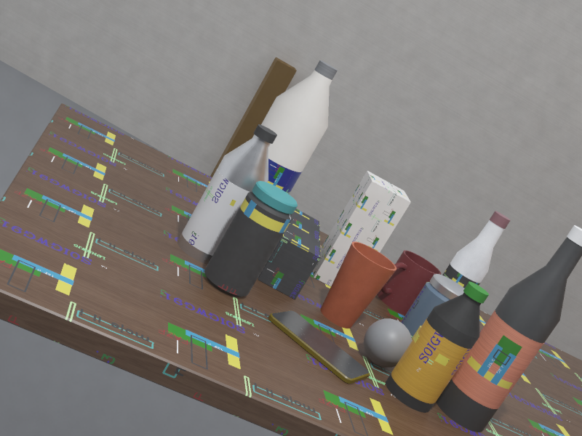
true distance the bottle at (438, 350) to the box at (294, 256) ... 256 mm
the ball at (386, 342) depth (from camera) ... 1127 mm
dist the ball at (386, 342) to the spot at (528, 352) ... 184 mm
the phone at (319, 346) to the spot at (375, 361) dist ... 100 mm
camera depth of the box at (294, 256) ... 1206 mm
